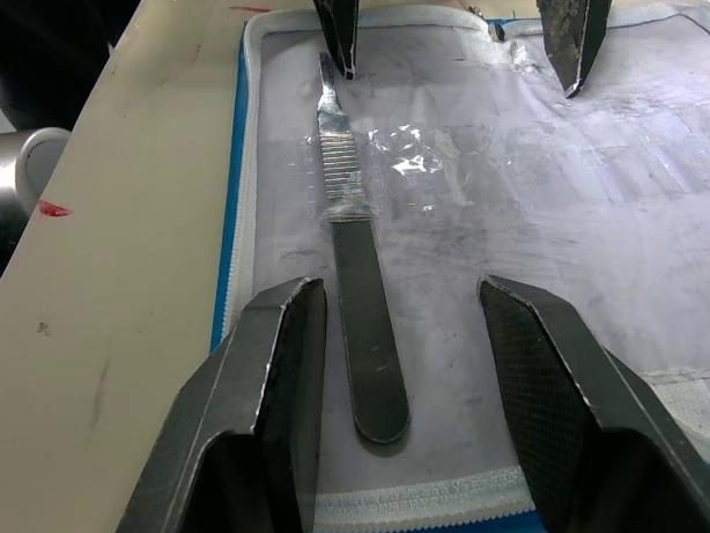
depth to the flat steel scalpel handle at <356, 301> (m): 0.103
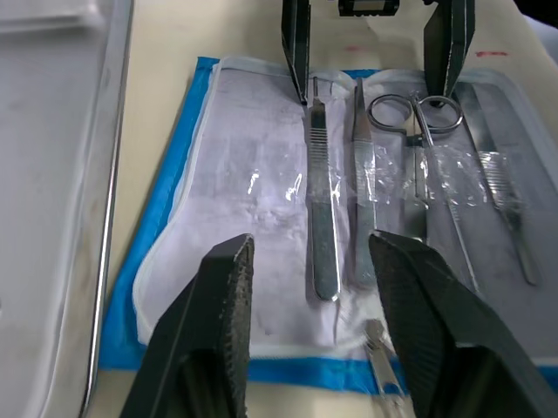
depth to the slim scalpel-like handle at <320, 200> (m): 0.154
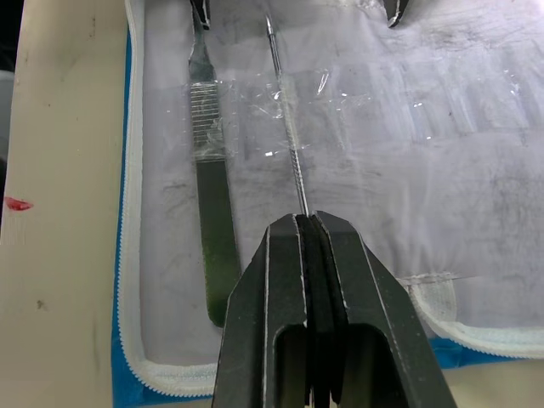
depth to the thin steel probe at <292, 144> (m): 0.119
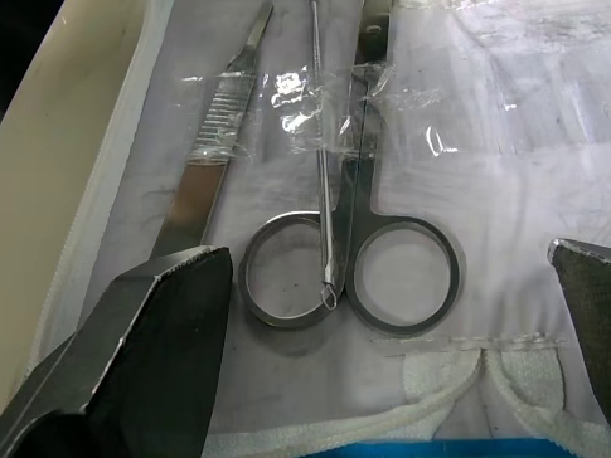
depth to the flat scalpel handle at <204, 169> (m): 0.124
